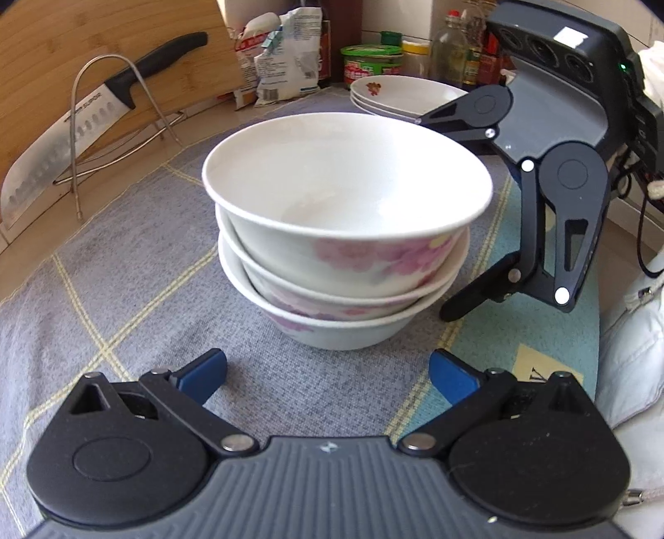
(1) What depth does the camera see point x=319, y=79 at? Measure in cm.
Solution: 45.0 cm
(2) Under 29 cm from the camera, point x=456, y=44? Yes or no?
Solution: No
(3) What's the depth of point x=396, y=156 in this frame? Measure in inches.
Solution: 6.0 in
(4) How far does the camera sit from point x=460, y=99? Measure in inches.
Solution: 7.5 in
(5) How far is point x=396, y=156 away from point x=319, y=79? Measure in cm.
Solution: 40.4 cm
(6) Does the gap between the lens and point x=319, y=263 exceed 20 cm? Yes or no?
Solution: No
